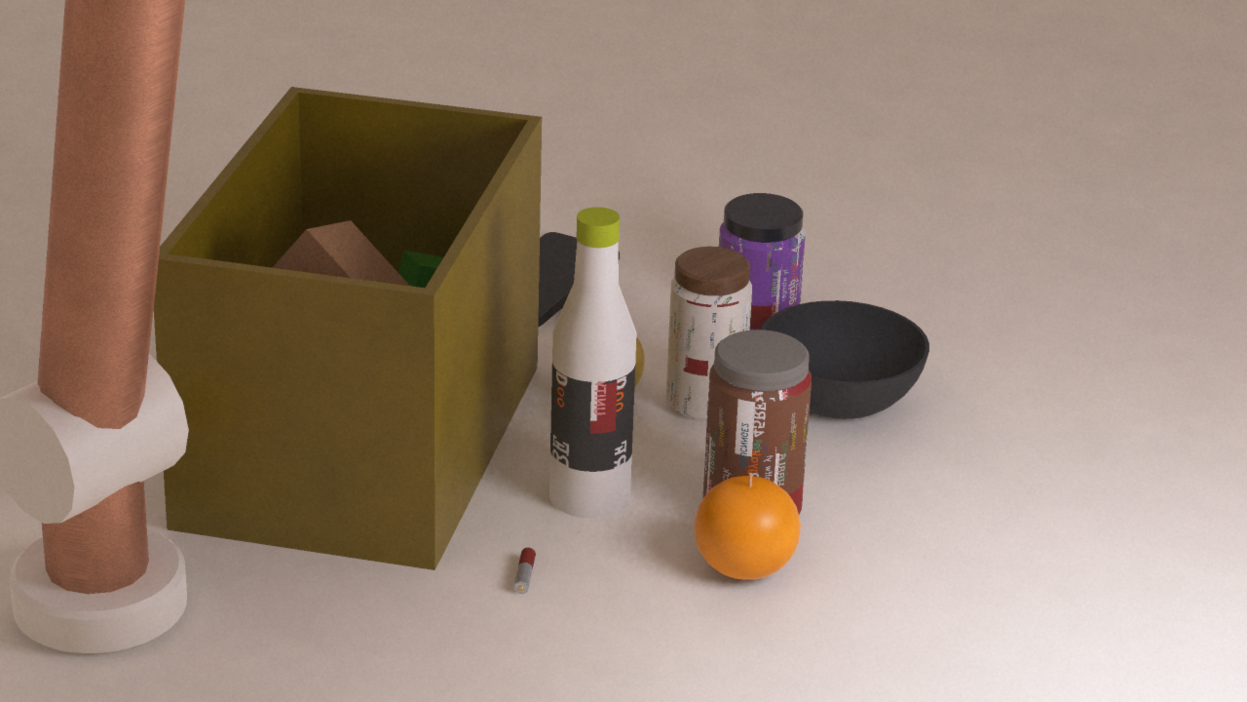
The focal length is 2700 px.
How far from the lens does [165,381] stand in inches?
70.36

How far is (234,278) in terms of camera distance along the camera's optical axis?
72.11 inches

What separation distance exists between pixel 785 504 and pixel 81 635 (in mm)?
489

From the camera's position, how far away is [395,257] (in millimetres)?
2138

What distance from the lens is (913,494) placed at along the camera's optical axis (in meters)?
2.019

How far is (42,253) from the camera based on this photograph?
7.593 ft

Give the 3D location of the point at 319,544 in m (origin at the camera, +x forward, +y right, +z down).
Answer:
(1.923, -0.216, 0.137)

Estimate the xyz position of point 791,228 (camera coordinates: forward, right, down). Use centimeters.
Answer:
(218.1, 13.6, -9.9)

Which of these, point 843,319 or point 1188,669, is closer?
point 1188,669

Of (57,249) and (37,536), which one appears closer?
(57,249)

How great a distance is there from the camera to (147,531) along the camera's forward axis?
1880mm

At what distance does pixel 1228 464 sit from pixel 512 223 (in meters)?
0.579

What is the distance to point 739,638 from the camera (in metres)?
1.851

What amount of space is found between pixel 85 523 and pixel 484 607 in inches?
11.07

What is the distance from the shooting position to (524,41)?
2.752 metres

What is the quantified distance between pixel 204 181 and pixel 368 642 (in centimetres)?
73.4

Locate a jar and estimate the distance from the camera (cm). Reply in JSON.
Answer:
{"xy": [758, 410], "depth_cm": 191.0}

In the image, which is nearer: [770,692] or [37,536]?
[770,692]
